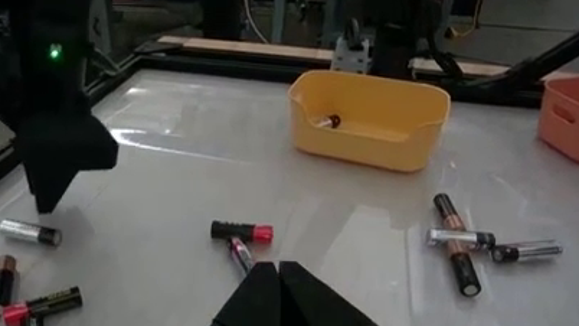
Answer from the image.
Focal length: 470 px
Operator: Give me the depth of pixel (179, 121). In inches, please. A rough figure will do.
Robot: 22 in.
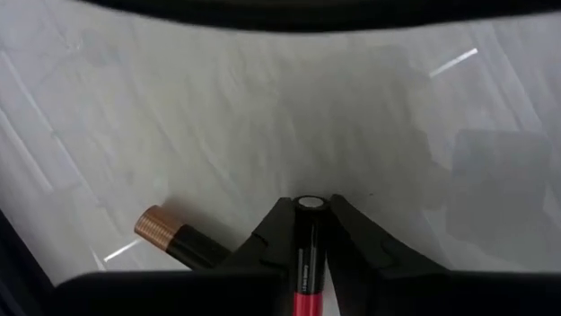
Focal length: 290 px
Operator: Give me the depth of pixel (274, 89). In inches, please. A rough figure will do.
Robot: 4 in.
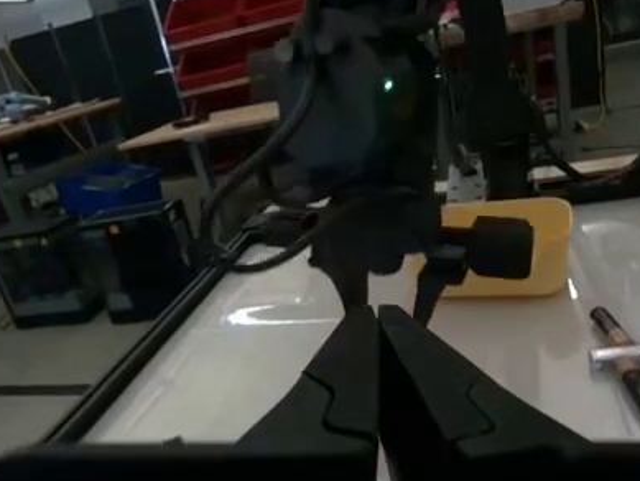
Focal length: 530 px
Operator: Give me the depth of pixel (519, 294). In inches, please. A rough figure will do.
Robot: 19 in.
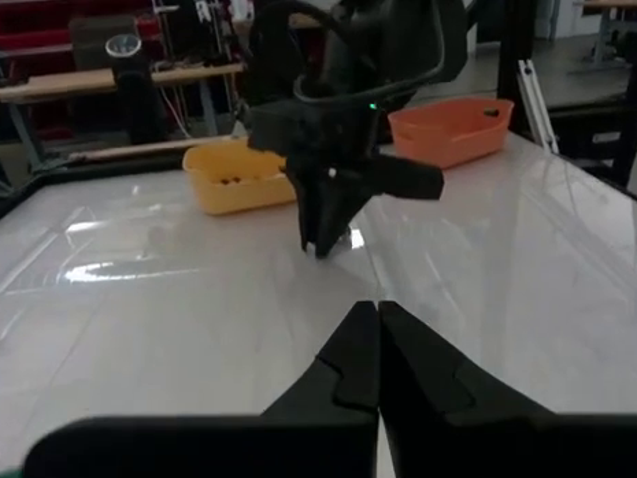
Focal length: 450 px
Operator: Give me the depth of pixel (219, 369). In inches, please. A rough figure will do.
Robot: 11 in.
